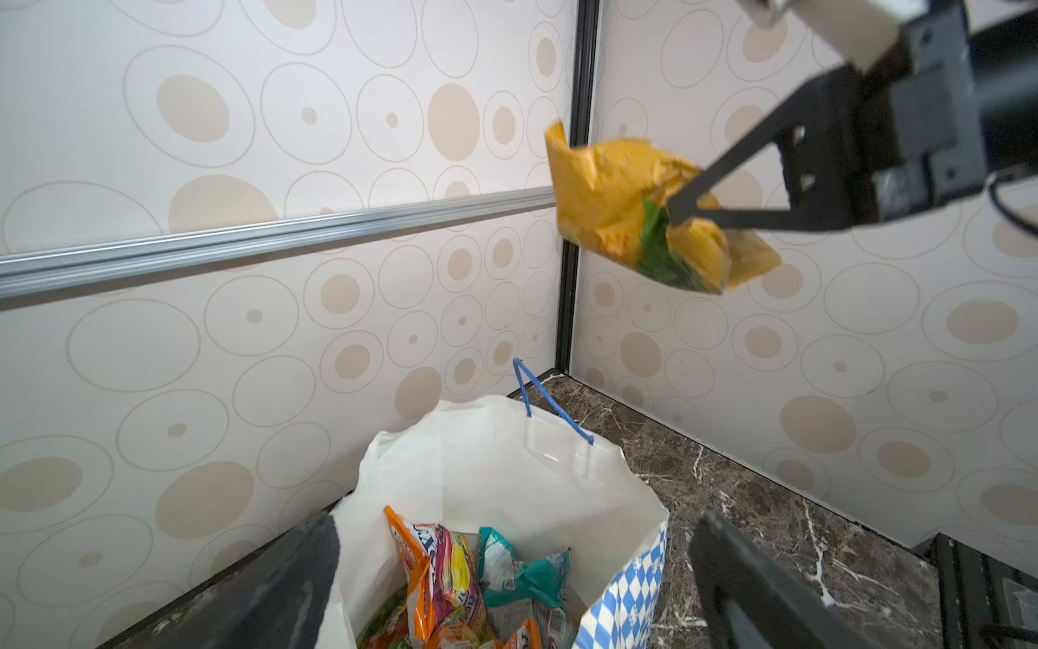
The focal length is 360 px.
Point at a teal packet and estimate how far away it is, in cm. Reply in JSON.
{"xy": [513, 580], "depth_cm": 40.3}
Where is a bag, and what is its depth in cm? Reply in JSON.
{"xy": [499, 465], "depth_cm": 44.2}
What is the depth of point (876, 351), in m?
0.560
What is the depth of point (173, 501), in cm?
47.0
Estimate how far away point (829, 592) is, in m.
0.490
